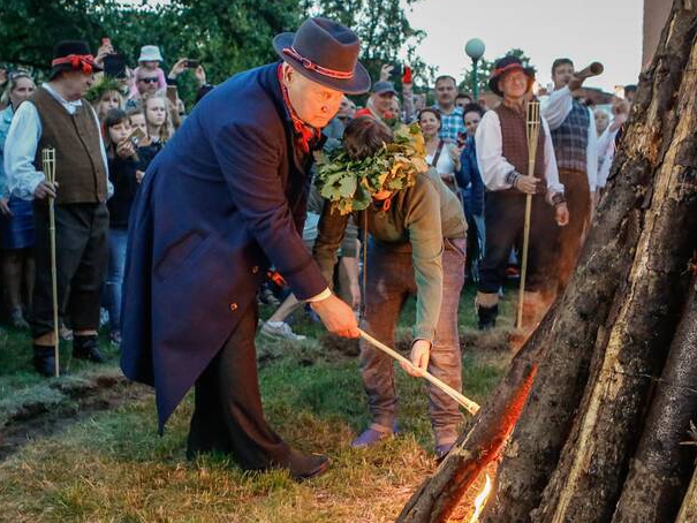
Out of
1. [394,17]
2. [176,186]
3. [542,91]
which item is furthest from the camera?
[394,17]

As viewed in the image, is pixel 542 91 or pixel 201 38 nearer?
pixel 542 91

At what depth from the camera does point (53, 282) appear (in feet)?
22.8

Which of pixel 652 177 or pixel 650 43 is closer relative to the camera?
pixel 652 177

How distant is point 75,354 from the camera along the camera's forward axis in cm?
741

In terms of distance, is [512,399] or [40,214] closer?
[512,399]

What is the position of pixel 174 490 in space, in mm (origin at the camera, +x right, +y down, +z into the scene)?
(-852, 1121, 4327)

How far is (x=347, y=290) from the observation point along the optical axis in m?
9.80

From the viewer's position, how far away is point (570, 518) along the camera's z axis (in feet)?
9.72

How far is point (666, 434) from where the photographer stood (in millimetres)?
2814

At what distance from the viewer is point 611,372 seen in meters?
2.99

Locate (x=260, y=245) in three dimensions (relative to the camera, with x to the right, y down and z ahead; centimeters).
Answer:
(-42, -7, 426)

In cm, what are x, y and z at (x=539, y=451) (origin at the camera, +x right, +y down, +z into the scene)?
(67, 67, 321)

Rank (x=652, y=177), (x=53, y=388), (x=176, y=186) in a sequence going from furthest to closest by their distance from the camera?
1. (x=53, y=388)
2. (x=176, y=186)
3. (x=652, y=177)

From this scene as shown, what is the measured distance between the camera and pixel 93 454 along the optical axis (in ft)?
16.0

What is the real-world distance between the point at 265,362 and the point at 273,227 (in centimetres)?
360

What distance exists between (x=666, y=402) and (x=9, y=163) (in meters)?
5.75

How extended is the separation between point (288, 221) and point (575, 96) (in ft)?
23.7

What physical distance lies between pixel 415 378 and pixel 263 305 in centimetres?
404

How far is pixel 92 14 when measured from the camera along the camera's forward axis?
53.6ft

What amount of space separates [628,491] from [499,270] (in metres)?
6.12

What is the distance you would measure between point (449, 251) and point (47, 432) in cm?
271

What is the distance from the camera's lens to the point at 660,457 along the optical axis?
280 cm
